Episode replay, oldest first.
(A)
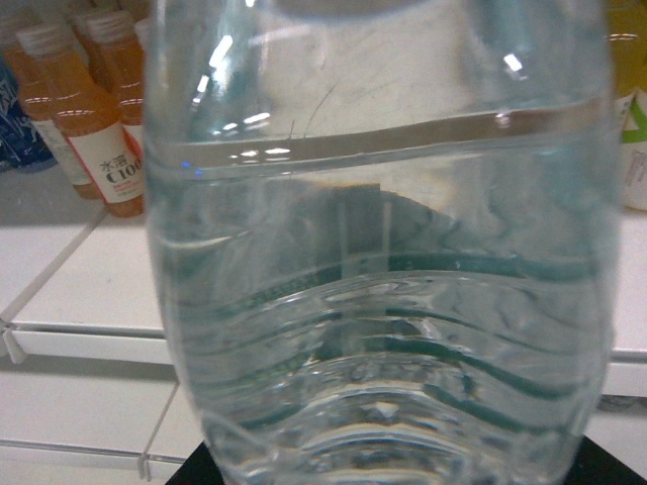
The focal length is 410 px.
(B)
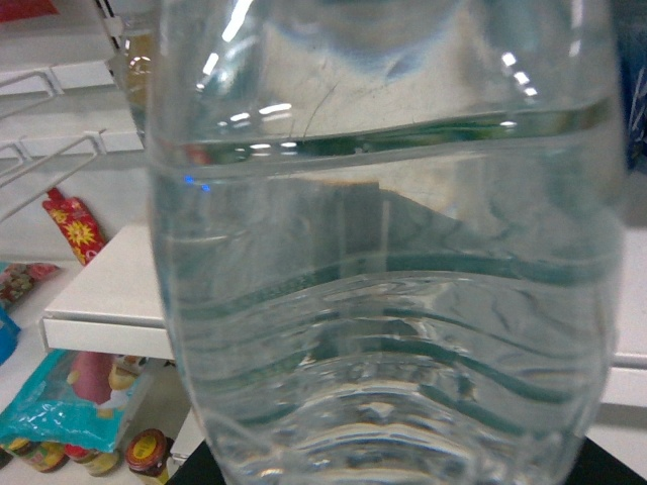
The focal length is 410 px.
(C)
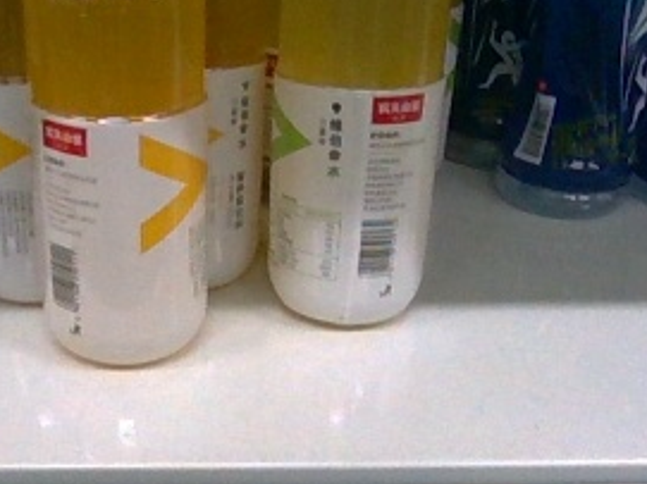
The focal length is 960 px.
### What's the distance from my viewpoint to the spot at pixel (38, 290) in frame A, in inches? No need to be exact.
Somewhere near 16 inches.

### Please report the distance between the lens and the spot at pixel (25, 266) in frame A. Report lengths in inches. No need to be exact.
The camera is 17 inches from the spot at pixel (25, 266) in frame A.

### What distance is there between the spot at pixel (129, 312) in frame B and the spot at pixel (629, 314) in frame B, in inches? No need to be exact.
Estimated: 15 inches.

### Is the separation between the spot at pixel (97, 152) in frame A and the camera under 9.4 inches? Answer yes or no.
no

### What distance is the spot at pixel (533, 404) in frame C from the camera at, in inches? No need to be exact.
Maybe 14 inches.

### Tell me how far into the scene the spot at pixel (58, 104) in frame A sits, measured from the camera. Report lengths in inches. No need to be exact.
It's 16 inches away.

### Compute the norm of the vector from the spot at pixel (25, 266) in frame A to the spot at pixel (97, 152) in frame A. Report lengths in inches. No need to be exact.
Around 6 inches, point to point.

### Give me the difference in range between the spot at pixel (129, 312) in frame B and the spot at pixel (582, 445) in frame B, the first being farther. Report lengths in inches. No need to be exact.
11 inches, approximately.

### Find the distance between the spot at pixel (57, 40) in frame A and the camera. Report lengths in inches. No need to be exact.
Approximately 16 inches.

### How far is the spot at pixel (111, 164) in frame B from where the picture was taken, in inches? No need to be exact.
Roughly 26 inches from the viewpoint.

